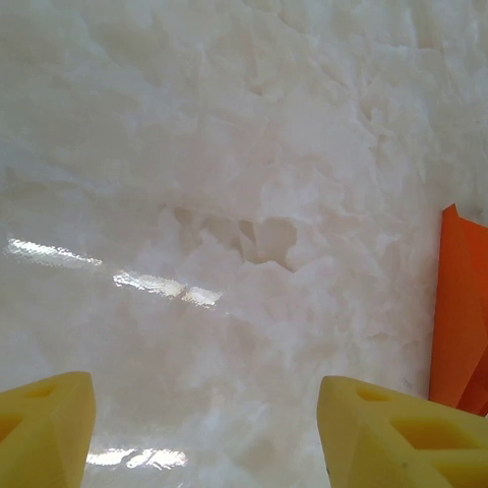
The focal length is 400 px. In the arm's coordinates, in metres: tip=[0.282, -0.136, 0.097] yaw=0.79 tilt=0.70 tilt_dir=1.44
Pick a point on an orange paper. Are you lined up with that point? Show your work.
Orange paper: pixel (485, 315)
Spot straight below the gripper: (90, 320)
Gap right in the picture ~ 0.247 m
Gap up in the picture ~ -0.019 m
Picture right, in the arm's axes = (cos(yaw), sin(yaw)) = (cos(0.79), sin(0.79)) = (0.704, 0.710)
Picture up, in the arm's axes = (-sin(yaw), cos(yaw)) = (-0.710, 0.704)
Move = gap right * picture right + gap up * picture up = 0.247 * (0.704, 0.710) + (-0.019) * (-0.710, 0.704) = (0.187, 0.162) m
Goal = tip + move = (0.282, -0.136) + (0.187, 0.162) = (0.469, 0.026) m
Length of the move = sqrt(0.187**2 + 0.162**2) = 0.247 m
Lined up (within 0.02 m)? 0.247 >= 0.02, so no
